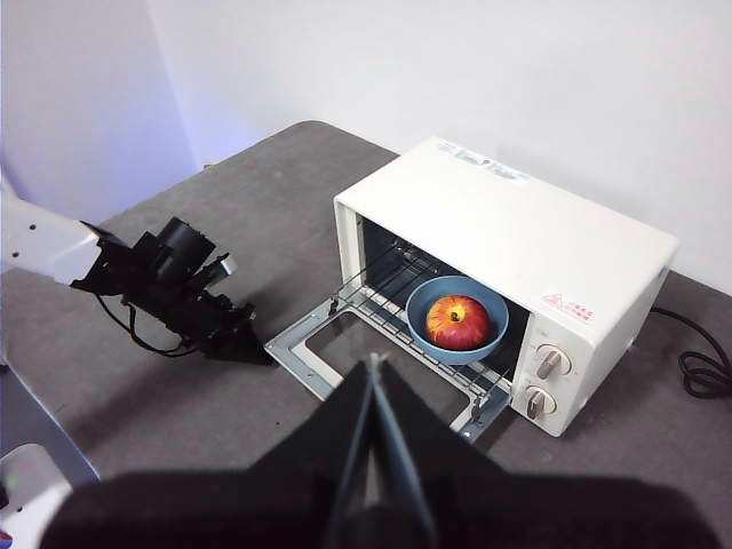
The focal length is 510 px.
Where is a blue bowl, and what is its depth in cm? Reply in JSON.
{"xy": [440, 286], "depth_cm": 63.2}
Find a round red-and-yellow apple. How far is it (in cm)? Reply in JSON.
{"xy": [455, 323], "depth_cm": 58.0}
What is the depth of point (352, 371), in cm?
11.9
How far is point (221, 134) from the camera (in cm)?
148.0
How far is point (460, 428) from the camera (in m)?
0.64
